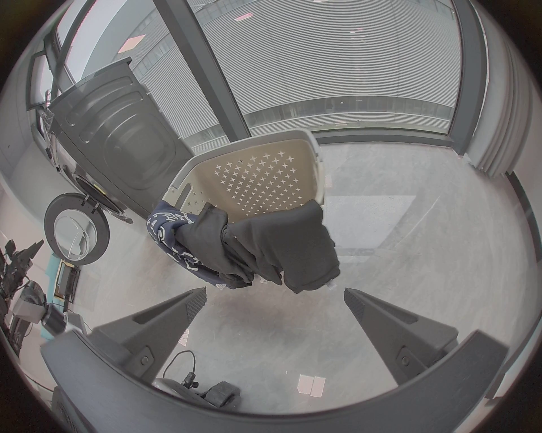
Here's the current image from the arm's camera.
> Report the depth value at the point at (271, 113).
A) 47 centimeters B) 132 centimeters C) 79 centimeters
C
> Report the depth value at the point at (327, 91).
A) 8 centimeters B) 31 centimeters C) 15 centimeters D) 62 centimeters
D
> Report the depth value at the point at (342, 335).
A) 17 centimeters B) 32 centimeters
B
> Report the depth value at the point at (274, 257).
A) 15 centimeters B) 22 centimeters
B
